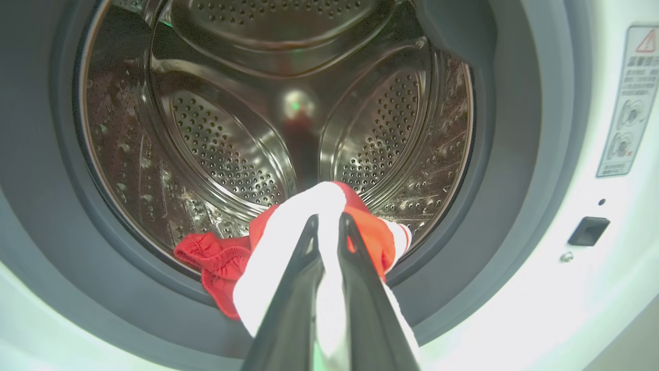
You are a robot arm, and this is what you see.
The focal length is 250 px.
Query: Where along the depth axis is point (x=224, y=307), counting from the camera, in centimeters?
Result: Approximately 21.5 cm
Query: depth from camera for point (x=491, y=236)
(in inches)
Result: Approximately 5.7 in
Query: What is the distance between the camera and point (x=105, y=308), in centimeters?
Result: Approximately 16.5 cm
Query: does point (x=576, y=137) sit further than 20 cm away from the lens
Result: No
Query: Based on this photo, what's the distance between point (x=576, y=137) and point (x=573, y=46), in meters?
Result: Approximately 0.041 m
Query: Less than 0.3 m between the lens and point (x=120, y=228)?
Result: Yes
